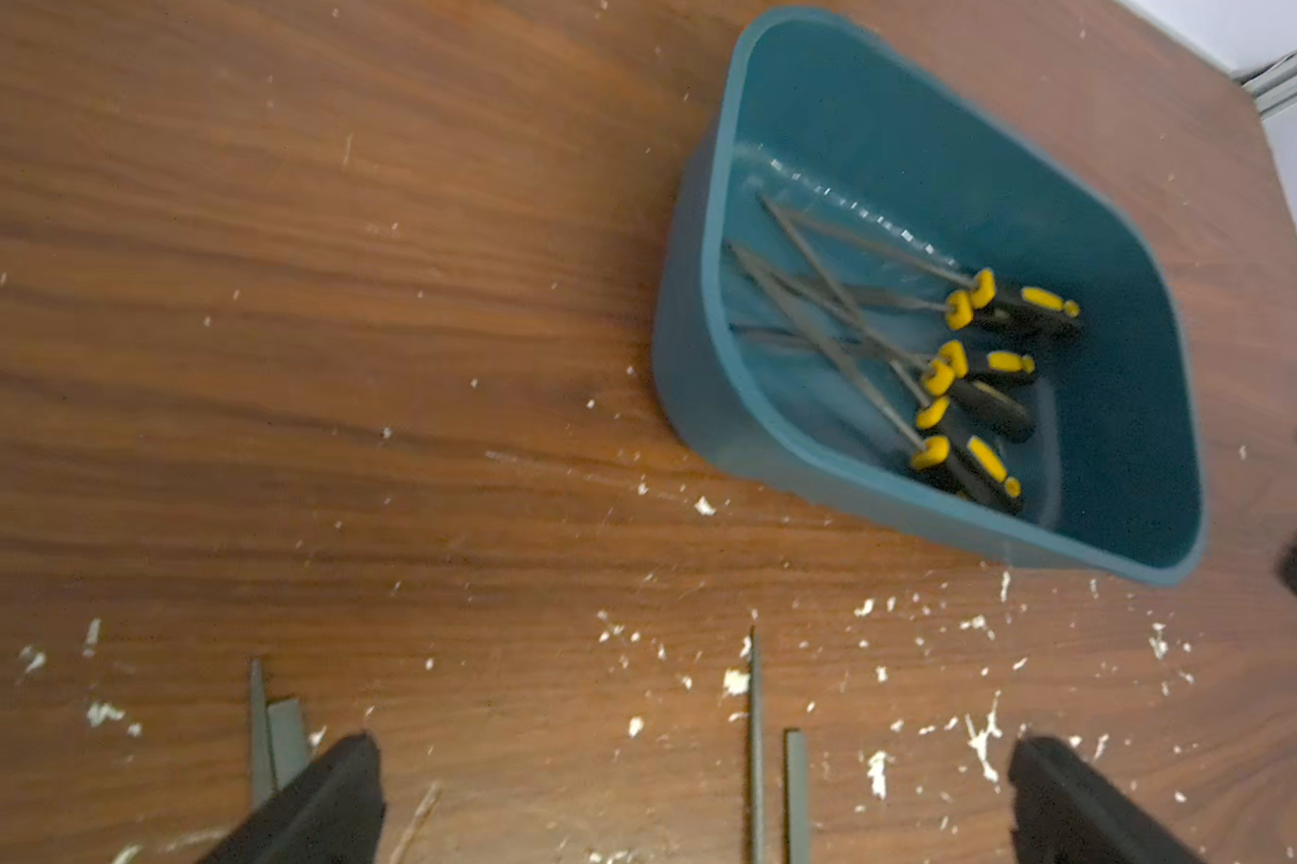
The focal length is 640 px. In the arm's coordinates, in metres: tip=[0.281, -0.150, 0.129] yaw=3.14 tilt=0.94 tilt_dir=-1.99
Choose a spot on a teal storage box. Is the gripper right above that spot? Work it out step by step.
Teal storage box: at (842, 134)
Spot straight below the gripper: (499, 701)
Offset right in the picture ≈ 0.114 m
Offset up in the picture ≈ 0.204 m
Picture right, in the arm's axes = (cos(yaw), sin(yaw)) = (cos(3.14), sin(3.14)) = (-1.000, 0.002)
Picture up, in the arm's axes = (-sin(yaw), cos(yaw)) = (-0.002, -1.000)
Move = offset right × picture right + offset up × picture up = 0.114 × (-1.000, 0.002) + 0.204 × (-0.002, -1.000) = (-0.114, -0.204) m
Goal = tip + move = (0.281, -0.150) + (-0.114, -0.204) = (0.167, -0.354) m
Distance to move = √((-0.114)² + (-0.204)²) = 0.234 m
Lined up (within 0.02 m)? 0.234 ≥ 0.02, so no
